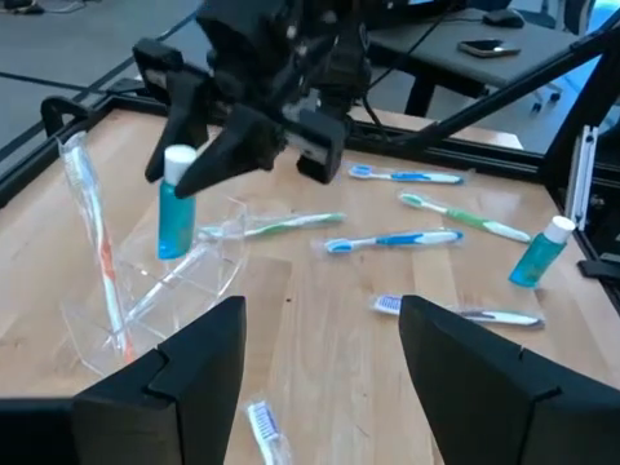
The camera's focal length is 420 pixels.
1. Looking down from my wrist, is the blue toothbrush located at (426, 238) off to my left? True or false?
false
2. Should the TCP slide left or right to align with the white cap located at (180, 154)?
Left for the white cap located at (180, 154).
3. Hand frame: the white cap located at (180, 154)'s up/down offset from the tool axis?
0.5 inches up.
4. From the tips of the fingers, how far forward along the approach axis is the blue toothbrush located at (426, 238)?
15.3 inches.
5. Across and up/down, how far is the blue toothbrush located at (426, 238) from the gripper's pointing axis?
Shift 6.6 inches right and 4.8 inches down.
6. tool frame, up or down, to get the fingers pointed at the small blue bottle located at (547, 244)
Shift down.
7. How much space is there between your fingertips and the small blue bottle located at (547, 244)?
The gap is 17.0 inches.
